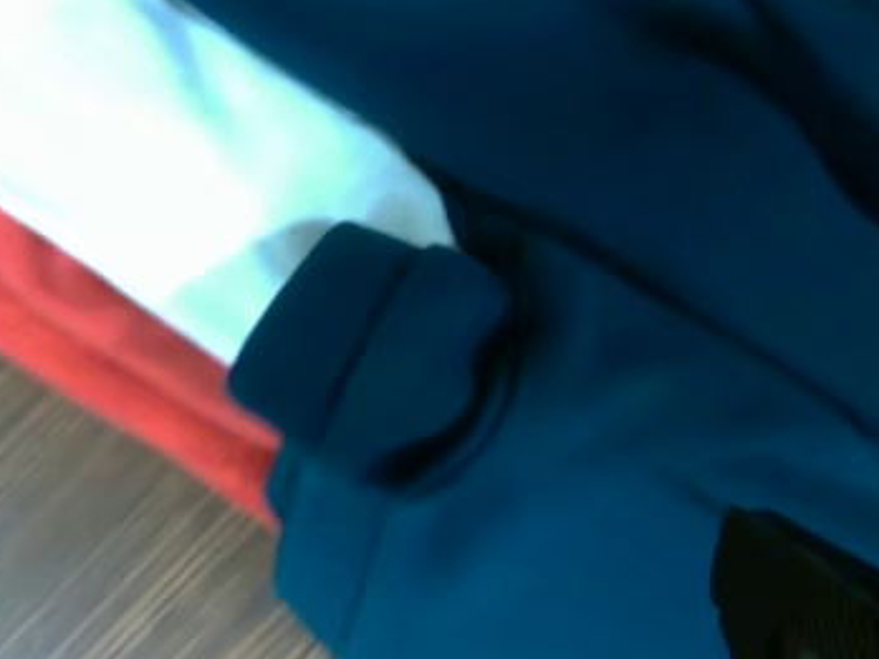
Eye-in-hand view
Find the gripper displacement, left-right and up-down in the camera view, that aligns it with the cloth at (104, 114). Round it. -> left 5cm, then up 2cm
The cloth at (104, 114): still ahead of the fingertips after they advance 4.6cm in the direction they face? True or false? -> true
